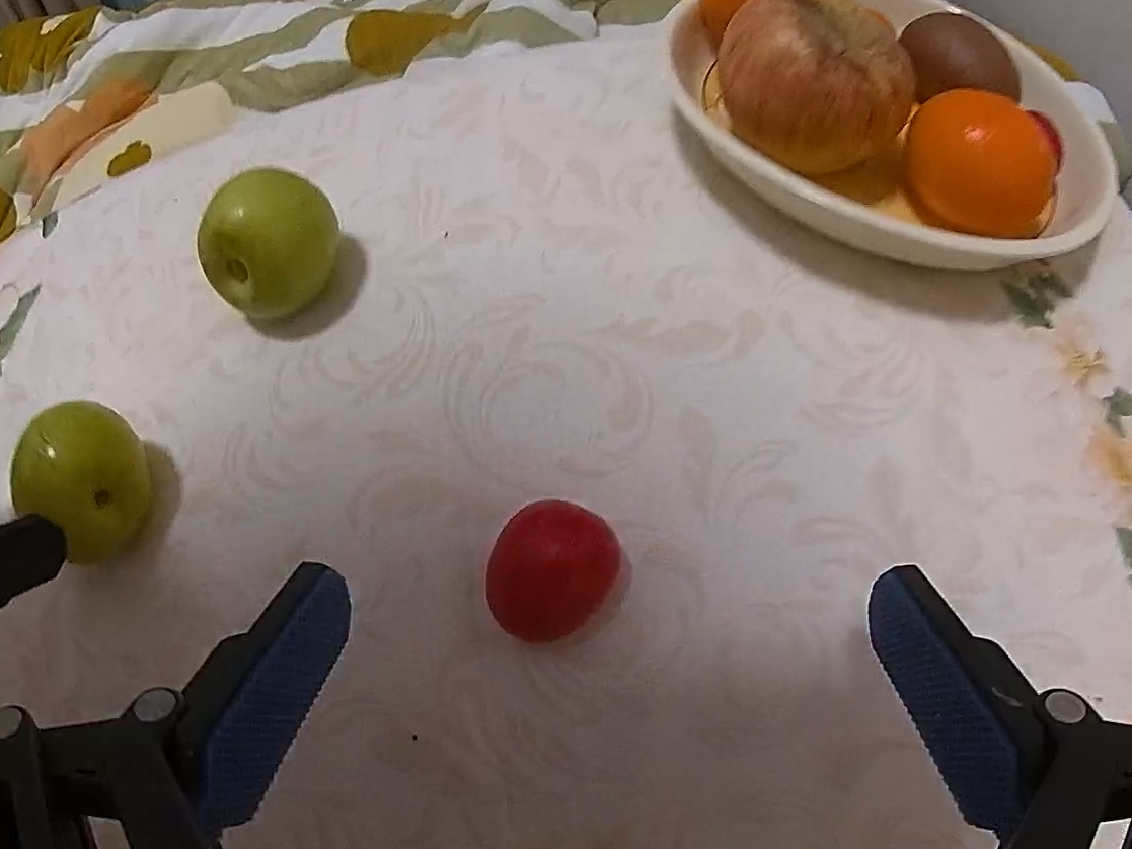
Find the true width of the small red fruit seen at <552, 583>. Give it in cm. My estimate is 3.0 centimeters.
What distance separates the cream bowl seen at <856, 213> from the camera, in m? Looks like 0.165 meters.
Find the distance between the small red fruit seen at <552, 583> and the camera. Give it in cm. 13.5 centimeters, roughly.
